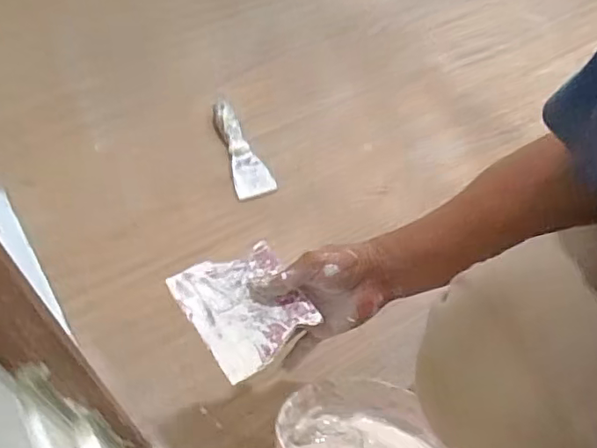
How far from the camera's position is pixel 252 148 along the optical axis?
902 millimetres

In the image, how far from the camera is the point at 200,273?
1.833 feet

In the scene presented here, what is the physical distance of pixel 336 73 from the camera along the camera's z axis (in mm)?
1041

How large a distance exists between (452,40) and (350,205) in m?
0.428

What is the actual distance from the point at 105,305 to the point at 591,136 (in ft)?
1.954

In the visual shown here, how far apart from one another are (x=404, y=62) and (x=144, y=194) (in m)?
0.516

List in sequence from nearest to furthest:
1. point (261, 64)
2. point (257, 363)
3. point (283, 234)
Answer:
point (257, 363)
point (283, 234)
point (261, 64)

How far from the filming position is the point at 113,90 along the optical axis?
99.6 centimetres

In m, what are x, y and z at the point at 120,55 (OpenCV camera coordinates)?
(-0.312, -0.289, 1.071)

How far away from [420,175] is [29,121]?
61.3cm

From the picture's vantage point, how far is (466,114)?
96.8 centimetres

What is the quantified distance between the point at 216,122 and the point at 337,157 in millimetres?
194

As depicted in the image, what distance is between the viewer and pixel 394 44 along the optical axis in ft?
3.557

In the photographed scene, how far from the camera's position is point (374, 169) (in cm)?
89.8

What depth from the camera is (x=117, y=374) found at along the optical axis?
0.667 m

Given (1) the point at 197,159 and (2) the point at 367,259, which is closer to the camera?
(2) the point at 367,259

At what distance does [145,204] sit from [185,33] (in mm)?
398

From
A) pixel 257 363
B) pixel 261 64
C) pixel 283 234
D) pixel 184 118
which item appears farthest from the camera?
pixel 261 64

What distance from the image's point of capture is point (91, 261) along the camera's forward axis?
0.791 m

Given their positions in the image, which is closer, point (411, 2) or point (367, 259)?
point (367, 259)

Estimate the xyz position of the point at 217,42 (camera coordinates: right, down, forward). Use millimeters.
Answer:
(-144, -318, 1092)

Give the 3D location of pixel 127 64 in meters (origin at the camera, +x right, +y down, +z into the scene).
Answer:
(-0.296, -0.270, 1.060)

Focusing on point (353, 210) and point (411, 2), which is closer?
point (353, 210)
